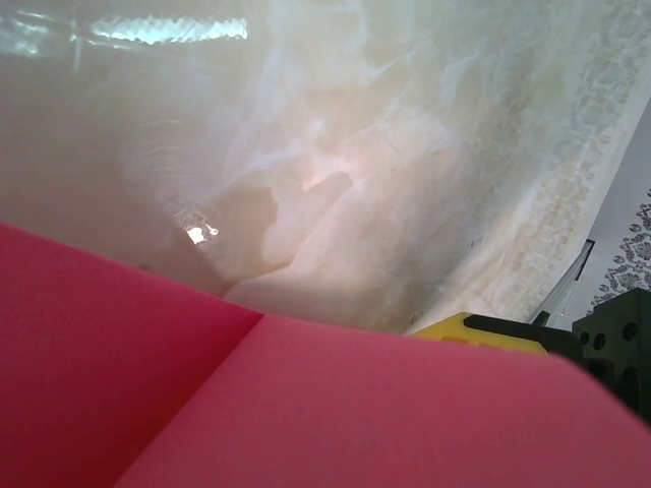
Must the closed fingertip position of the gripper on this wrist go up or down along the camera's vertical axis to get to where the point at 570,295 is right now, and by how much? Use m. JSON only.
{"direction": "down", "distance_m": 0.054}

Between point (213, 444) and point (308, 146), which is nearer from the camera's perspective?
point (213, 444)

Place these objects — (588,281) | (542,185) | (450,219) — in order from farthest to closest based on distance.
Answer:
1. (588,281)
2. (542,185)
3. (450,219)

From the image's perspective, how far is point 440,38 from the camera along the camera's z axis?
11.4cm

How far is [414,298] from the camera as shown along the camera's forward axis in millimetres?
180

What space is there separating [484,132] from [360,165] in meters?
0.080

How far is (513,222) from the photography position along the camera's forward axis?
9.74 inches

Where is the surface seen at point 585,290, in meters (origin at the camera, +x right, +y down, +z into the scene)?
(0.477, 0.077, 0.710)

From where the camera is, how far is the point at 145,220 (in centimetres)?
7.2

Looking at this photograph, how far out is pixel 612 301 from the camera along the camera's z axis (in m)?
0.134

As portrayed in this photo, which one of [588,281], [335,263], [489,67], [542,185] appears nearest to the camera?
[335,263]

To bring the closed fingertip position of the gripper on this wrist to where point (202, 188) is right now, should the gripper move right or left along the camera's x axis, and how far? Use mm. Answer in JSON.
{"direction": "left", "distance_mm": 23}

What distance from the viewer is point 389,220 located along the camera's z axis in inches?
5.30

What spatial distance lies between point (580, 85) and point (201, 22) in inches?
9.91

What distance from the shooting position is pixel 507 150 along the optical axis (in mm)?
190

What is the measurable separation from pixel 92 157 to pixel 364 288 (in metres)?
0.100

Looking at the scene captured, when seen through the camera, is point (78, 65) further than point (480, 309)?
No

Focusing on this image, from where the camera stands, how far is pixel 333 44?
86 millimetres

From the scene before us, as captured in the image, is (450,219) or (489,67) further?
(450,219)

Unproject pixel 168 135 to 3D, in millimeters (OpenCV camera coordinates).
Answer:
(-26, -19, 68)

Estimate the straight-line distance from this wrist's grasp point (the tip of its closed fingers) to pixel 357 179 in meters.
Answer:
0.057

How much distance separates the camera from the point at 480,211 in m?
0.198

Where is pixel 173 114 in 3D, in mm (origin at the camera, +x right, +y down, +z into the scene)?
(-25, -22, 67)

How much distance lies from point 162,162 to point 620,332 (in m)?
0.141

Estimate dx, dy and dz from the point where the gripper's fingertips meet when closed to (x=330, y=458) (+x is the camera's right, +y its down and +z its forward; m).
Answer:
(0.001, -0.004, -0.036)

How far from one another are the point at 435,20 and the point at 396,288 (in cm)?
9.4

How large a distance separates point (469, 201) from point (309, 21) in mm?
125
